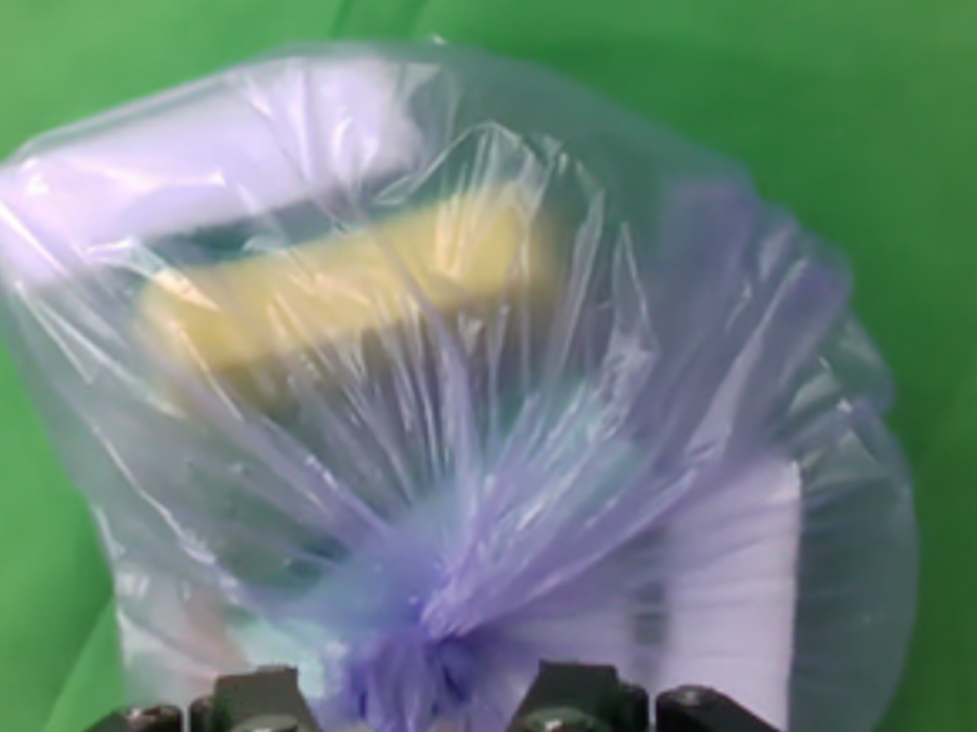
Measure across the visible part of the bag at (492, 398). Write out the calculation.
Actual size ≈ 19.5 cm
Opposite edges: (28, 383), (881, 412)
Size in pixels = √((881 - 28)² + (412 - 383)²) = 853 px
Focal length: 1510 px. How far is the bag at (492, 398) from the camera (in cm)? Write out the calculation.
Distance = focal length · actual size / size in pixels = 1510 · 19.5 / 853 = 34.5 cm
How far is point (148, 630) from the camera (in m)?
0.334
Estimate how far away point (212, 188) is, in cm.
33.4
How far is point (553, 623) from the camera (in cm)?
33.7
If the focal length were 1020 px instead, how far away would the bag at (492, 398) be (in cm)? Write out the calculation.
Distance = focal length · actual size / size in pixels = 1020 · 19.5 / 853 = 23.3 cm
